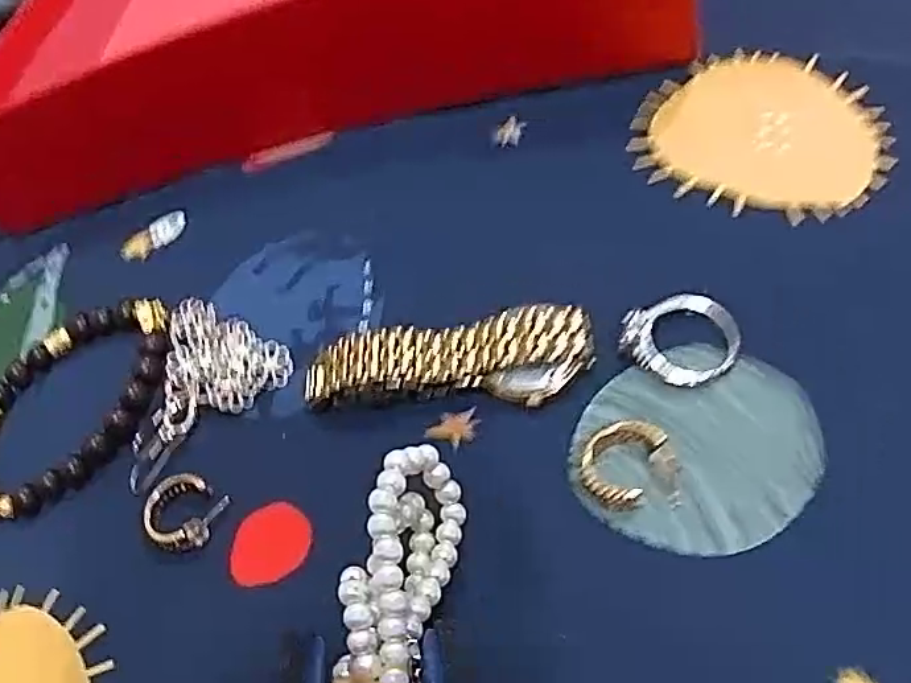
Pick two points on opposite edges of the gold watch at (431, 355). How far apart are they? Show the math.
Actual size ~ 6.2 cm
Edge pixels: (315, 357), (594, 354)
Apparent size = sqrt((594 - 315)**2 + (357 - 354)**2) = 279 px
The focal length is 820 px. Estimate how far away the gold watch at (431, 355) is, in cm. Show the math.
Distance from the camera = focal length * actual size / apparent size = 820 * 6.2 / 279 = 18.2 cm
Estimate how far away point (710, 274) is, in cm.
16.7
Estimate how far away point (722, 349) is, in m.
0.16
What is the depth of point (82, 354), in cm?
22.0
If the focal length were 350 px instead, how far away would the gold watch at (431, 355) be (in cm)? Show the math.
Distance from the camera = focal length * actual size / apparent size = 350 * 6.2 / 279 = 7.8 cm
